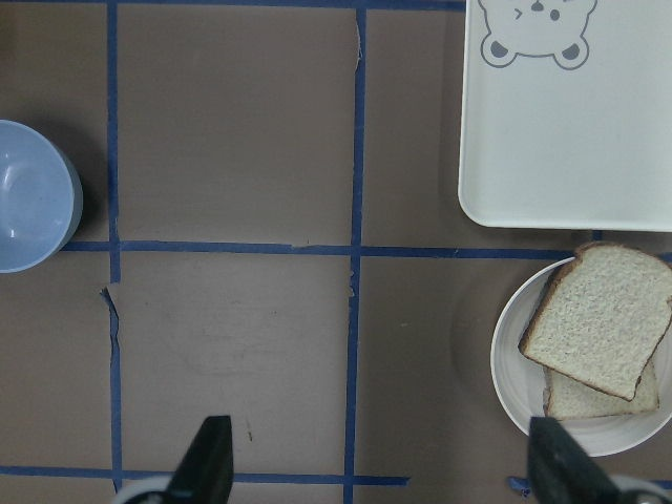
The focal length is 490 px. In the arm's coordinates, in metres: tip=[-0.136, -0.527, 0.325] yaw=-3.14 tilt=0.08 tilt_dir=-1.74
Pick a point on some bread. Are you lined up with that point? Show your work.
Bread: pixel (599, 324)
Spot straight below the gripper: (349, 300)
Offset right in the image ~ 0.231 m
Offset up in the image ~ -0.023 m
Image right, in the arm's axes = (cos(yaw), sin(yaw)) = (cos(-3.14), sin(-3.14)) = (-1.000, -0.002)
Image up, in the arm's axes = (-sin(yaw), cos(yaw)) = (0.002, -1.000)
Move = offset right * image right + offset up * image up = 0.231 * (-1.000, -0.002) + (-0.023) * (0.002, -1.000) = (-0.231, 0.023) m
New position = tip + move = (-0.136, -0.527) + (-0.231, 0.023) = (-0.367, -0.504) m
Distance to move = sqrt((-0.231)**2 + 0.023**2) = 0.232 m
Lined up (within 0.02 m)? 0.232 >= 0.02, so no
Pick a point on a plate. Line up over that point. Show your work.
Plate: pixel (517, 375)
Spot straight below the gripper: (349, 300)
Offset right in the image ~ 0.167 m
Offset up in the image ~ -0.080 m
Image right, in the arm's axes = (cos(yaw), sin(yaw)) = (cos(-3.14), sin(-3.14)) = (-1.000, -0.002)
Image up, in the arm's axes = (-sin(yaw), cos(yaw)) = (0.002, -1.000)
Move = offset right * image right + offset up * image up = 0.167 * (-1.000, -0.002) + (-0.080) * (0.002, -1.000) = (-0.167, 0.080) m
New position = tip + move = (-0.136, -0.527) + (-0.167, 0.080) = (-0.303, -0.447) m
Distance to move = sqrt((-0.167)**2 + 0.080**2) = 0.185 m
Already lined up (within 0.02 m)? 0.185 >= 0.02, so no
